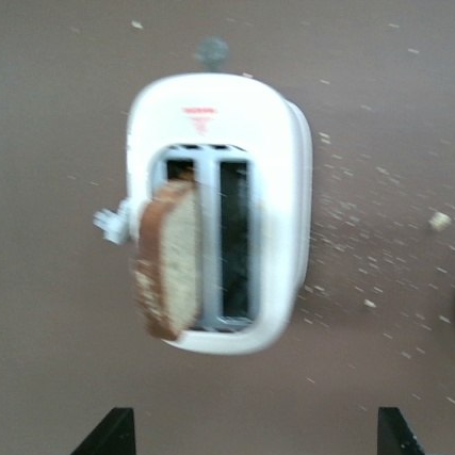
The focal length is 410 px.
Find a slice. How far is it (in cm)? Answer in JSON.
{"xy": [171, 260], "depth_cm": 27.1}
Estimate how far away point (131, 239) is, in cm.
50.0
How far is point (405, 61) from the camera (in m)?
0.42
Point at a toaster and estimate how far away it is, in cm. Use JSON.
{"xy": [270, 149], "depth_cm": 30.1}
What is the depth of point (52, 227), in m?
0.51
